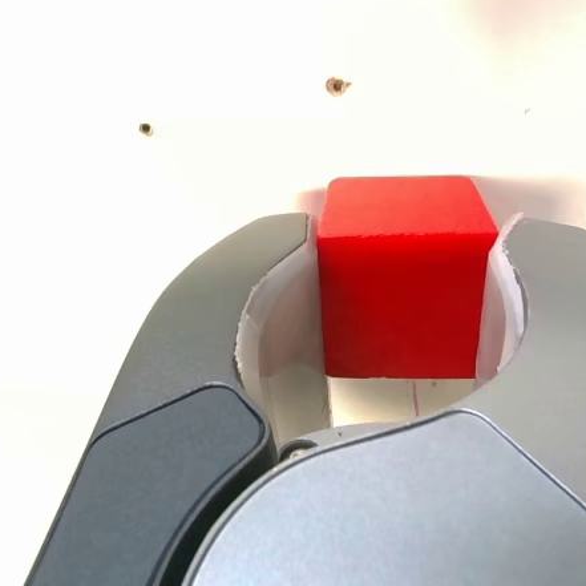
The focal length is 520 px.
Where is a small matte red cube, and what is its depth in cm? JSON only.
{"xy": [404, 275], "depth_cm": 11.2}
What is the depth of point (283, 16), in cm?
13.2
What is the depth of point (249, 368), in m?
0.08
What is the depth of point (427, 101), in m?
0.14
